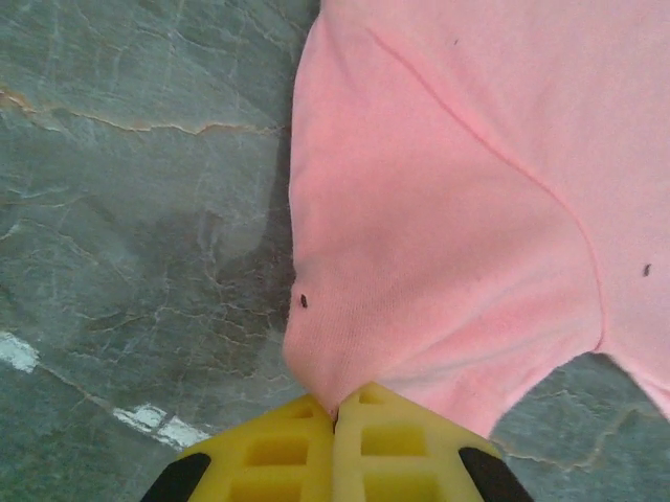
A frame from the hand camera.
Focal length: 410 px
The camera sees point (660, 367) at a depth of 0.222 metres.
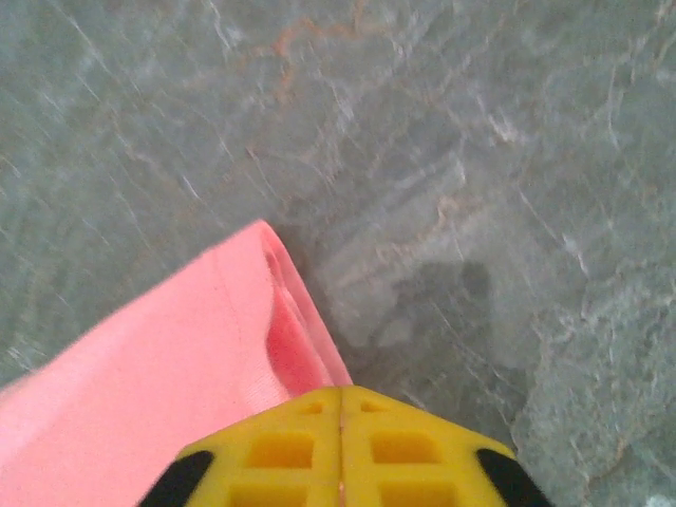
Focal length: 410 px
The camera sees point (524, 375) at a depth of 0.115 metres.
